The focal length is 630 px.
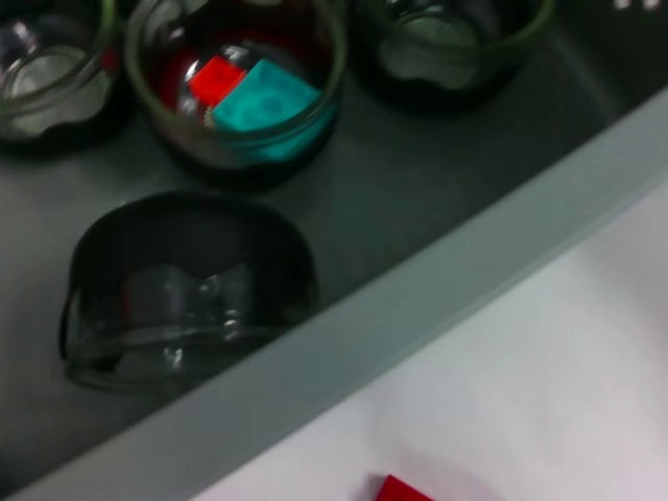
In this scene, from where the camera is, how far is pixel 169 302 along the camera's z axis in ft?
0.576

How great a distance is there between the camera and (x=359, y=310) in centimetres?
8.2

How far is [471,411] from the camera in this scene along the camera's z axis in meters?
0.231

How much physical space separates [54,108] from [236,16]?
8.0 centimetres

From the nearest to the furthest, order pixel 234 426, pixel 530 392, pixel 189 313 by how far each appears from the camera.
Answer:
pixel 234 426, pixel 189 313, pixel 530 392

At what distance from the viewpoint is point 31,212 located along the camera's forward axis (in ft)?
0.829

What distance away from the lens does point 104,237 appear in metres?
0.183

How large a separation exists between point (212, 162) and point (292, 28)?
0.224ft

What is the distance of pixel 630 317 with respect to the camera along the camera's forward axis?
0.245 meters

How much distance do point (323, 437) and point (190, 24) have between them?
167 millimetres

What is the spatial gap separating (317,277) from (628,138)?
0.166 m

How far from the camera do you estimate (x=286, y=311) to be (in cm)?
19.2

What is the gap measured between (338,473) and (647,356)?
123mm

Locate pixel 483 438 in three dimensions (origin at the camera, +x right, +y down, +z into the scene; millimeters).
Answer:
(56, 66, 228)

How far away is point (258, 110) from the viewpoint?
252 millimetres

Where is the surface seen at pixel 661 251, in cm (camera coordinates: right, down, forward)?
(13.2, -0.1, 25.4)

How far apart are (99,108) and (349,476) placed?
16.7 centimetres

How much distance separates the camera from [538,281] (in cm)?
24.8

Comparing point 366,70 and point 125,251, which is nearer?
point 125,251

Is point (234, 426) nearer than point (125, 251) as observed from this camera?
Yes

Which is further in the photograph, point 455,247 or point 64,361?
point 64,361

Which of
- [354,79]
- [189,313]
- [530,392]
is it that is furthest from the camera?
[354,79]

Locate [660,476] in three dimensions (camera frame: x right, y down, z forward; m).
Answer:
(0.118, 0.079, 0.227)
